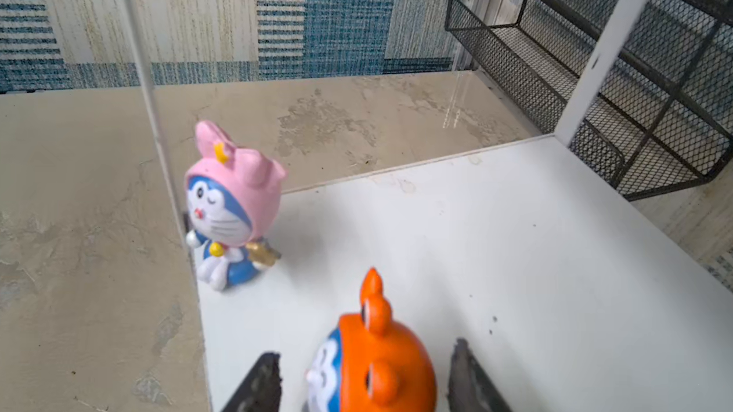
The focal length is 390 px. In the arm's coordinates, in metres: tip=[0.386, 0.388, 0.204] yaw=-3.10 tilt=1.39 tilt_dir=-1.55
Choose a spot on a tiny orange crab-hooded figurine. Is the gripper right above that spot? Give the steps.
Tiny orange crab-hooded figurine: at (370, 375)
Where the gripper would land: (362, 378)
Gap right in the image ≈ 0.000 m
Gap up in the image ≈ -0.008 m
Image right, in the arm's axes = (cos(yaw), sin(yaw)) = (cos(-3.10), sin(-3.10)) = (-0.999, -0.042)
Image up, in the arm's axes = (-sin(yaw), cos(yaw)) = (0.042, -0.999)
Move = gap right · image right + gap up · image up = 0.000 · (-0.999, -0.042) + (-0.008) · (0.042, -0.999) = (0.000, 0.008) m
Target = tip + move = (0.386, 0.388) + (0.000, 0.008) = (0.386, 0.396) m
Length of the move = √(0.000² + 0.008²) = 0.008 m
Lined up (within 0.02 m)? 0.008 < 0.02, so yes
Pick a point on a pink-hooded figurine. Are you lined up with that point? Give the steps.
Pink-hooded figurine: at (231, 182)
Where the gripper would land: (362, 378)
Gap right in the image ≈ -0.039 m
Gap up in the image ≈ 0.039 m
Image right, in the arm's axes = (cos(yaw), sin(yaw)) = (cos(-3.10), sin(-3.10)) = (-0.999, -0.042)
Image up, in the arm's axes = (-sin(yaw), cos(yaw)) = (0.042, -0.999)
Move = gap right · image right + gap up · image up = -0.039 · (-0.999, -0.042) + 0.039 · (0.042, -0.999) = (0.041, -0.037) m
Target = tip + move = (0.386, 0.388) + (0.041, -0.037) = (0.427, 0.351) m
Length of the move = √(0.041² + (-0.037)²) = 0.055 m
Lined up (within 0.02 m)? 0.055 ≥ 0.02, so no
